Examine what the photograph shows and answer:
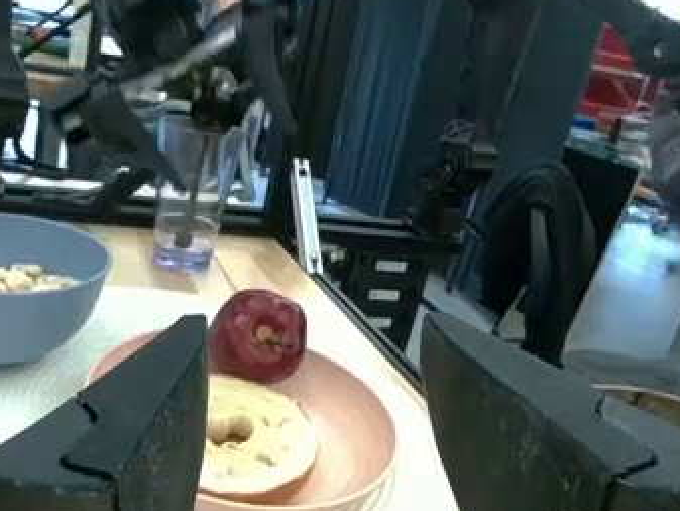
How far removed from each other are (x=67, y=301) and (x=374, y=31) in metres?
3.553

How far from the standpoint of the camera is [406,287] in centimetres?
95.1

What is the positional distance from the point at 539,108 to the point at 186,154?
2.901m

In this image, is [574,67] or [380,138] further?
[380,138]

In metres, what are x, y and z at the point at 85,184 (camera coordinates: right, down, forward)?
(-0.310, -0.086, 0.761)

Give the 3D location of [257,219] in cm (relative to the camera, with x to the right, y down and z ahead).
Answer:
(-11.0, -4.8, 84.9)

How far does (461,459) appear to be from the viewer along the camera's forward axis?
0.309ft

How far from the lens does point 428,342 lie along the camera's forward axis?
10.5cm

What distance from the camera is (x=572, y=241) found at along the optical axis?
1.340 meters

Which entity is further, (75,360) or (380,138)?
(380,138)

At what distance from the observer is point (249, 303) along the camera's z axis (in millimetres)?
433

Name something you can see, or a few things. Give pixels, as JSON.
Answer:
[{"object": "dark spoon", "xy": [190, 192]}]

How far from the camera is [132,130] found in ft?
1.347

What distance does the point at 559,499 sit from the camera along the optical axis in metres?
0.071

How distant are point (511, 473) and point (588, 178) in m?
3.105

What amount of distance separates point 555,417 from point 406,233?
0.874 m

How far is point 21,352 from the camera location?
0.390 metres

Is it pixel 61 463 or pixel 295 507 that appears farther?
pixel 295 507
